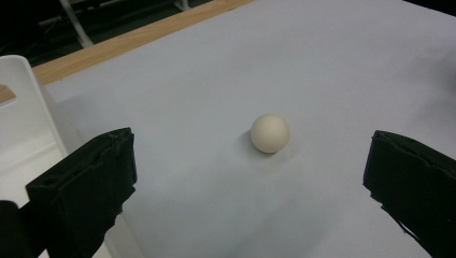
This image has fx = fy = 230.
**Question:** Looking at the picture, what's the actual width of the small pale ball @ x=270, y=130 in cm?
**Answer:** 3.8

